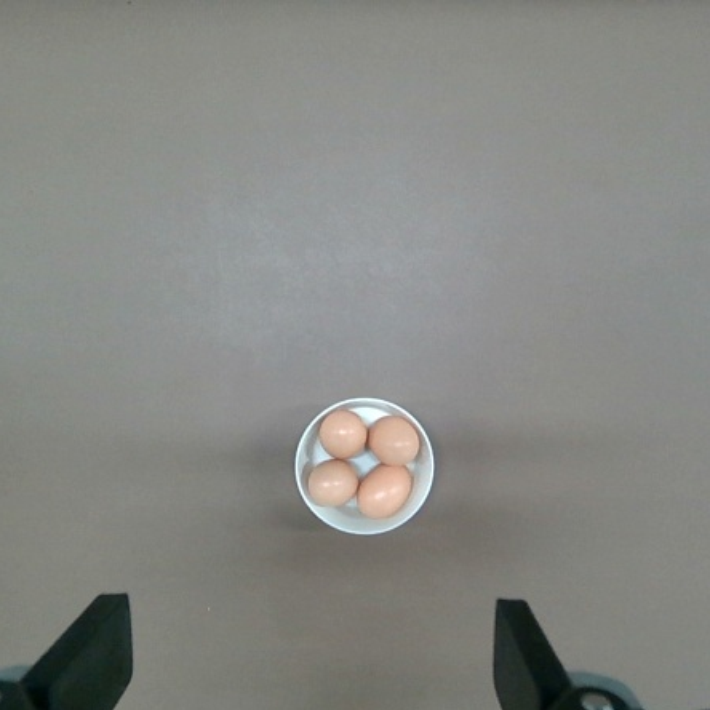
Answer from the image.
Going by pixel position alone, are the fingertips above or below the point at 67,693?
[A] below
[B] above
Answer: B
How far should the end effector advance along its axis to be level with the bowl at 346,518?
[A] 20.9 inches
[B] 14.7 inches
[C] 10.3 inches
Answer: B
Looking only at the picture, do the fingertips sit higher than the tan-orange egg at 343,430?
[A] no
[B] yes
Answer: A
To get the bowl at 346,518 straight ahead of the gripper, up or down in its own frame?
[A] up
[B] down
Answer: B
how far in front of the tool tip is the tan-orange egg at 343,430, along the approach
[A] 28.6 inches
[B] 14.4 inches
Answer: B
